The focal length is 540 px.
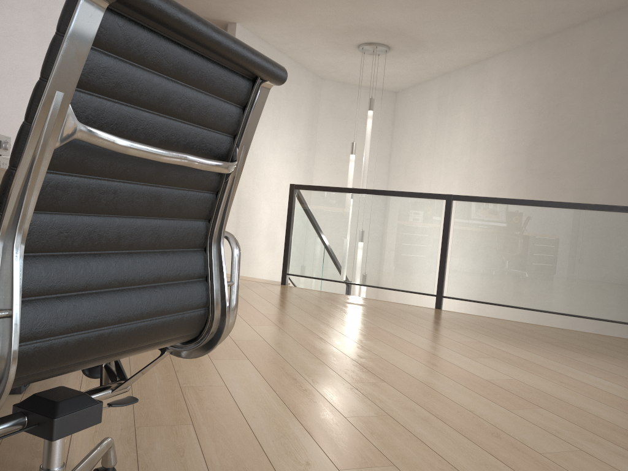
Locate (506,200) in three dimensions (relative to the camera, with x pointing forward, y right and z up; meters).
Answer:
(4.50, 1.59, 0.29)

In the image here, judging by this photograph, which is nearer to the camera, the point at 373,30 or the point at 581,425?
the point at 581,425

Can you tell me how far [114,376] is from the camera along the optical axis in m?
1.15

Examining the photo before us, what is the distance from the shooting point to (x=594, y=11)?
4.73m

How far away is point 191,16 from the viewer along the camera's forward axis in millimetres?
768

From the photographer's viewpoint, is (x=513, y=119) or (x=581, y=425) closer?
(x=581, y=425)

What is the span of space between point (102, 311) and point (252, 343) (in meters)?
2.12

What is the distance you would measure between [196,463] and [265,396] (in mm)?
610

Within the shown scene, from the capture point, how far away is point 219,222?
1.09 m

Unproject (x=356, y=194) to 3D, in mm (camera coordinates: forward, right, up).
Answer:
(5079, 398, 381)

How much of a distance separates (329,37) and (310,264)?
2.61 meters

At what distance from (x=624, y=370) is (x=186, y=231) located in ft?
9.73

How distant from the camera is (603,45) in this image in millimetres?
4760

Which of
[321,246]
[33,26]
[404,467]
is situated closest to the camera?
[404,467]

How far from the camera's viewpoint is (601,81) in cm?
476

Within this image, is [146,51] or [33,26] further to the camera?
[33,26]

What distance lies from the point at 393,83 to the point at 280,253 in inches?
115

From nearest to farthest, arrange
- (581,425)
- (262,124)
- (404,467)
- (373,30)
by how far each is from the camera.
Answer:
1. (404,467)
2. (581,425)
3. (373,30)
4. (262,124)

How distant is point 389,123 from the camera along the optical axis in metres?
8.32

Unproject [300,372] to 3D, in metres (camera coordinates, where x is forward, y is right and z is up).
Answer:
(2.46, -0.06, -0.62)

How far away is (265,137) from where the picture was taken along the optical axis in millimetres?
6620

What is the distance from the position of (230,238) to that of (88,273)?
1.19 feet

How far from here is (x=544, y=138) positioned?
534 cm
